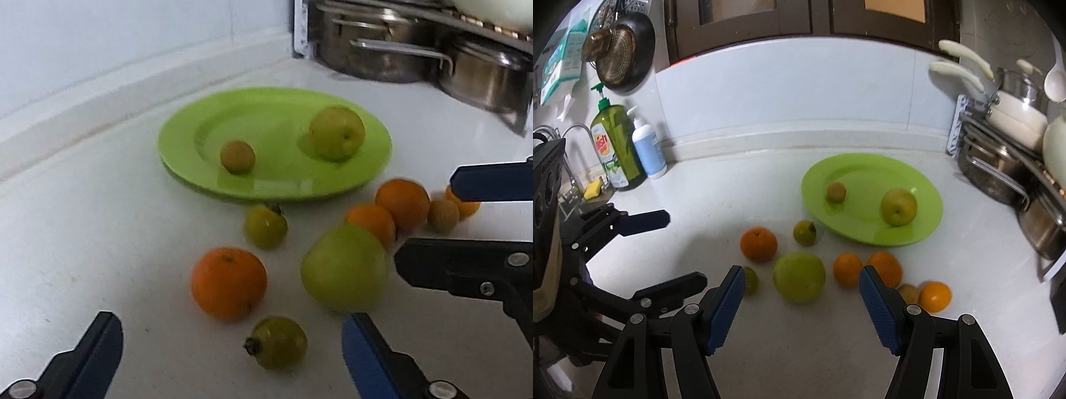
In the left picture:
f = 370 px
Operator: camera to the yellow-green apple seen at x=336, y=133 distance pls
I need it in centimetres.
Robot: 29.0 centimetres
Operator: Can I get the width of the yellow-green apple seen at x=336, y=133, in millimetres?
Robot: 50 millimetres
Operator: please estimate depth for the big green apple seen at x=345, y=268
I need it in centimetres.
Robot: 17.8 centimetres
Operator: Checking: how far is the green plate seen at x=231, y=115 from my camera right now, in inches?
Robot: 15.3 inches
